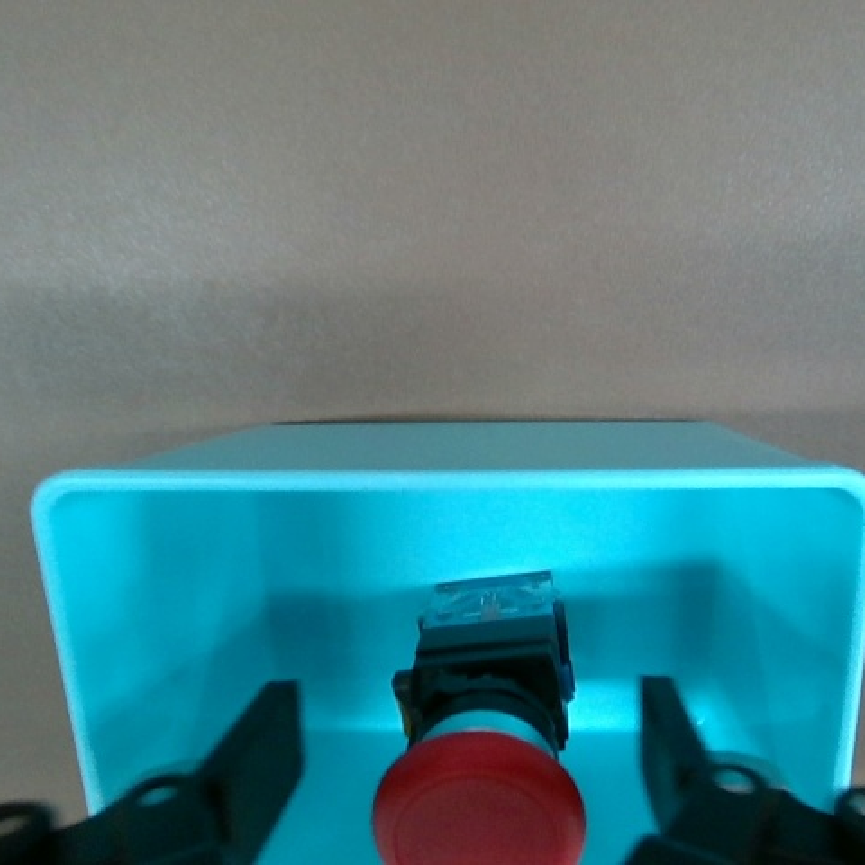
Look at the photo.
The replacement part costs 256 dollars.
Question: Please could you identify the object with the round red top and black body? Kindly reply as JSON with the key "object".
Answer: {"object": "push button"}

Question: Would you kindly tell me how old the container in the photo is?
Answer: I can't tell from the photo.

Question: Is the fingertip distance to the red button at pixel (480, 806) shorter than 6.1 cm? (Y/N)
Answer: Y.

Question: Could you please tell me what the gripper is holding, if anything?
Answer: Nothing; its jaws are open.

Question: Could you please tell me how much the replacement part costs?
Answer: 256 dollars

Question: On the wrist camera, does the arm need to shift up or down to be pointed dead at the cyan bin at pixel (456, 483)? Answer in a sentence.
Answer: Move up in the image.

